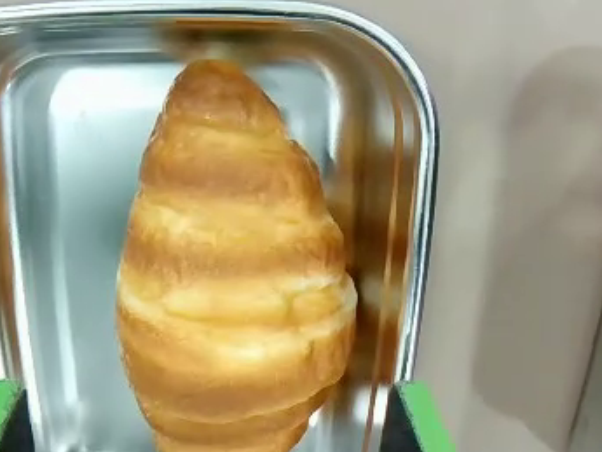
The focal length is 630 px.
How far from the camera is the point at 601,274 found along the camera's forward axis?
0.710 feet

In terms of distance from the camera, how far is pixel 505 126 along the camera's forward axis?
197mm

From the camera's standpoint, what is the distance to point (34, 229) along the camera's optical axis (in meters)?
0.188

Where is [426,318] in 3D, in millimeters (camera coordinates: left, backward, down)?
(-44, -214, 31)

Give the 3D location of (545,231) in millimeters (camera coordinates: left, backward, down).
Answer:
(-85, -209, 2)

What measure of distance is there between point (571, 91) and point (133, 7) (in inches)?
5.69

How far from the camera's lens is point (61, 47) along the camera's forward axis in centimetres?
16.7

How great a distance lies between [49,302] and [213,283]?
75mm

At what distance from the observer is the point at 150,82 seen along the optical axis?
17.9 cm

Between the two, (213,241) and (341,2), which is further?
(341,2)

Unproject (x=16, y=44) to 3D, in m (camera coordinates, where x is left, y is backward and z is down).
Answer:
(0.076, -0.155, -0.050)

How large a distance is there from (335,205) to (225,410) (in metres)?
0.069

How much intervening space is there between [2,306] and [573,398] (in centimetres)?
21.4

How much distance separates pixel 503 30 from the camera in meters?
0.188

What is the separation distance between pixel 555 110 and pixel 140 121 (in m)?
0.133

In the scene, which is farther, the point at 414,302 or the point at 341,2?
the point at 341,2

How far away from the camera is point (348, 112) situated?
184mm

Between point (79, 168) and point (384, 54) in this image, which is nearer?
point (384, 54)

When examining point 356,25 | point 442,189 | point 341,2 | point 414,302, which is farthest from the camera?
point 442,189

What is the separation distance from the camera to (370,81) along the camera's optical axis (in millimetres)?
160

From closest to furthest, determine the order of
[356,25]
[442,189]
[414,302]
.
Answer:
[356,25]
[414,302]
[442,189]

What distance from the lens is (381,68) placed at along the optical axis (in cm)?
14.4

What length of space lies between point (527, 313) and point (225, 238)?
0.122 meters
